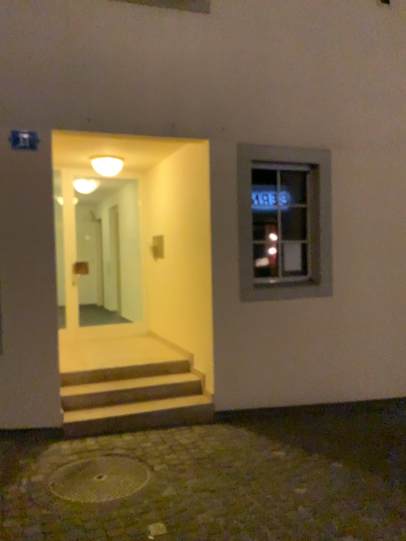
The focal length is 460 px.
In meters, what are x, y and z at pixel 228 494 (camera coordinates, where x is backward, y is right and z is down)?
(-2.88, 0.17, 1.45)

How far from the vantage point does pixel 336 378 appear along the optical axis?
193 inches

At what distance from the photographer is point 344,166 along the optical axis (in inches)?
192

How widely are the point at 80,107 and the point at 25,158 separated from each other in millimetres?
641

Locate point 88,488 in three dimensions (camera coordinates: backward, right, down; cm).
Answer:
(-294, -73, 144)

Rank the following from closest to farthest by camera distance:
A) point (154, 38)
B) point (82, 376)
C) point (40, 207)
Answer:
point (40, 207), point (154, 38), point (82, 376)

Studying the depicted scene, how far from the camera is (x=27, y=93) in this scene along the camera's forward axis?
3.77 metres

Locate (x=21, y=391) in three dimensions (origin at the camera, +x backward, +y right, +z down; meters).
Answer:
(-3.81, -1.51, 1.05)

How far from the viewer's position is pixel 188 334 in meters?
4.76

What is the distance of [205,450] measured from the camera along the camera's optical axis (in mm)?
3551

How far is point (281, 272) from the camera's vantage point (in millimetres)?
4836

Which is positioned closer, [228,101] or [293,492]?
[293,492]

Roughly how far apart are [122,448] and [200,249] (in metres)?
1.88

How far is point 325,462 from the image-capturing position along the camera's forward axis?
11.2ft

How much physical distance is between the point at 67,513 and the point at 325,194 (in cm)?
373

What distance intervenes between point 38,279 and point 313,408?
3.02 metres

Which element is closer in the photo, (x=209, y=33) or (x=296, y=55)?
(x=209, y=33)

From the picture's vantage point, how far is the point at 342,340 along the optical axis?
4938mm

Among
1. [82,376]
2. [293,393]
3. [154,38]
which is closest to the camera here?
[154,38]

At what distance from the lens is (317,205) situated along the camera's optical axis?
4887 mm

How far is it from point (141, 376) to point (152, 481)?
1.55 m

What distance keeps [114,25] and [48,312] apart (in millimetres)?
2561

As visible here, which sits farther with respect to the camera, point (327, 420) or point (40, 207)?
point (327, 420)
